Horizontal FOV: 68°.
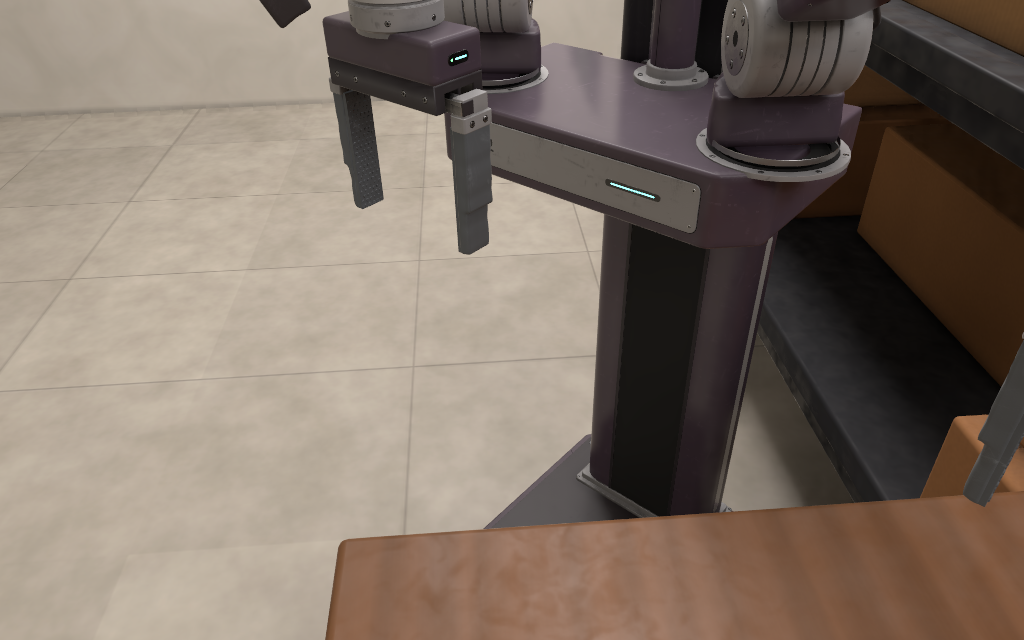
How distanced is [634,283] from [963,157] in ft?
3.034

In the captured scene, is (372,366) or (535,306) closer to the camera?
(372,366)

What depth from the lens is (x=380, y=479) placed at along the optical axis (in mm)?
1819

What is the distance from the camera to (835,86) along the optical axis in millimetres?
672

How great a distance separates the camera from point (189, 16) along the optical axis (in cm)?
372.5

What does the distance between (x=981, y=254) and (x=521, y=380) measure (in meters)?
1.138

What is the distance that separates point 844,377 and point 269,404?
143.5cm

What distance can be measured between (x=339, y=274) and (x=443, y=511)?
1.134m

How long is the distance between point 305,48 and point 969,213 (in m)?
3.294

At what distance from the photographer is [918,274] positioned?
1651mm

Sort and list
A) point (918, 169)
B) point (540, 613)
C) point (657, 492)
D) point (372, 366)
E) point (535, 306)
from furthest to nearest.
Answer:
point (535, 306) → point (372, 366) → point (918, 169) → point (657, 492) → point (540, 613)

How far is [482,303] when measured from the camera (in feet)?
7.978

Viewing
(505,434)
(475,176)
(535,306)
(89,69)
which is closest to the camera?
(475,176)

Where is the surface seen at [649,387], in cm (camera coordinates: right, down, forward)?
(22.7, 11.1, 124.4)

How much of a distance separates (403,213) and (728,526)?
2428mm

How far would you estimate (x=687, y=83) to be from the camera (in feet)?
2.898

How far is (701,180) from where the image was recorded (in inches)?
27.75

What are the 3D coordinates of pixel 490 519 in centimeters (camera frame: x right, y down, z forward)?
(-4.9, 45.3, 171.4)

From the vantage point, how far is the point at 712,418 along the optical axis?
118.8 centimetres

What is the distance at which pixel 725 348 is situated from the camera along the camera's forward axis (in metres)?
1.108

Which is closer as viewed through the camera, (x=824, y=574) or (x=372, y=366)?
(x=824, y=574)

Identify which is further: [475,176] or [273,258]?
[273,258]

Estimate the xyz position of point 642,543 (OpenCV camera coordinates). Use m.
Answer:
(0.117, 0.201, 0.678)
